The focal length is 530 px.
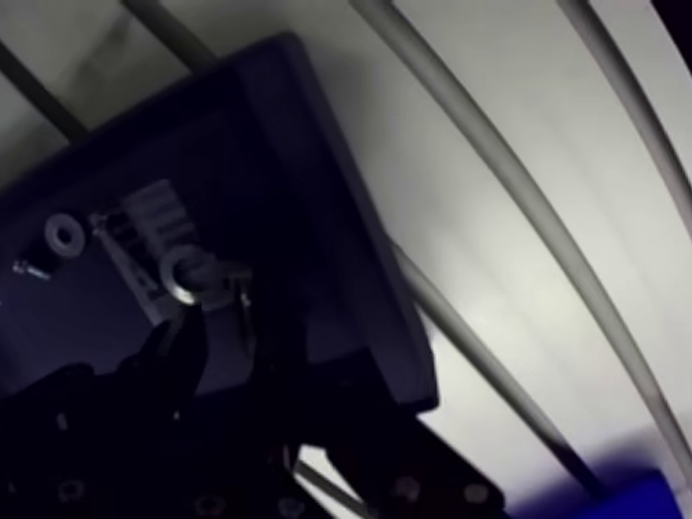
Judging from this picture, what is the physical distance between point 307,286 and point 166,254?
1.95 inches

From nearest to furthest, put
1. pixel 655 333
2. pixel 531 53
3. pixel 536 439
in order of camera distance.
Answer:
1. pixel 531 53
2. pixel 655 333
3. pixel 536 439

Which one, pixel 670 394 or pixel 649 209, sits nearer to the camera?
pixel 649 209

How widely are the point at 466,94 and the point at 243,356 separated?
12.2 cm

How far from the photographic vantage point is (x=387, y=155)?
0.164 metres

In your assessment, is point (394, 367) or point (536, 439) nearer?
point (394, 367)

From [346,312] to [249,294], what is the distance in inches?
1.34

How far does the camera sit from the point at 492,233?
175 mm

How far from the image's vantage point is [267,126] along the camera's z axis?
0.436 ft

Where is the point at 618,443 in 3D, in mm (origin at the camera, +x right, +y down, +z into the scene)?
(133, 88, 222)

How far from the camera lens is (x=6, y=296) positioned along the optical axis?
0.611ft

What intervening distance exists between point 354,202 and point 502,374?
4.33 inches

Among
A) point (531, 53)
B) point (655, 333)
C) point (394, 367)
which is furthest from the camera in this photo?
point (655, 333)

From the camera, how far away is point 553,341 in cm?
19.4

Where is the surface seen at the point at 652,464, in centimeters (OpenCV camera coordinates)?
(16.2, 10.6, 22.9)

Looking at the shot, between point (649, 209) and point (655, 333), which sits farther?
point (655, 333)

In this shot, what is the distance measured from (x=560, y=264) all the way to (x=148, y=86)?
0.154 m

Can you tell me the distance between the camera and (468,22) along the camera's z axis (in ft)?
0.470

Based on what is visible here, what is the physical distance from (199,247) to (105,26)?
8.1cm

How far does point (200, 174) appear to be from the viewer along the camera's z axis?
0.531 feet

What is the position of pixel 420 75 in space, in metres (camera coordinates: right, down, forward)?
(0.023, -0.057, 0.156)

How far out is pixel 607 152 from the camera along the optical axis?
158 millimetres

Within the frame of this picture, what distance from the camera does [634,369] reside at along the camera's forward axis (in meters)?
0.206
